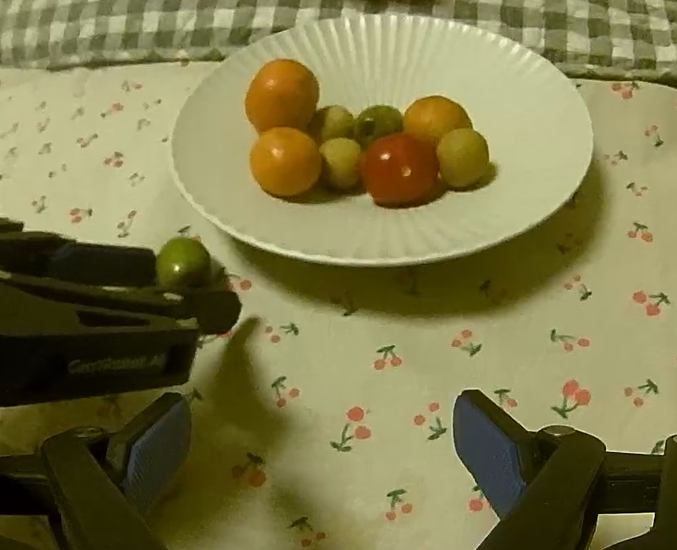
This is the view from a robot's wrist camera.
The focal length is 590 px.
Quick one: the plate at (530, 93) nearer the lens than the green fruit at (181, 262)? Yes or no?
no
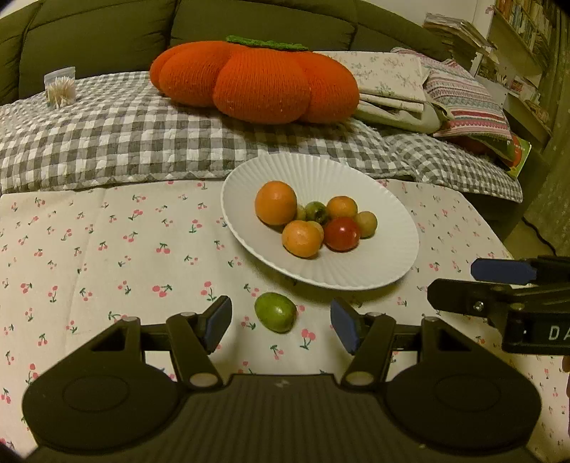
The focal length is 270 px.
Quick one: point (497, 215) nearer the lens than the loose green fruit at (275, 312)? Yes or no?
no
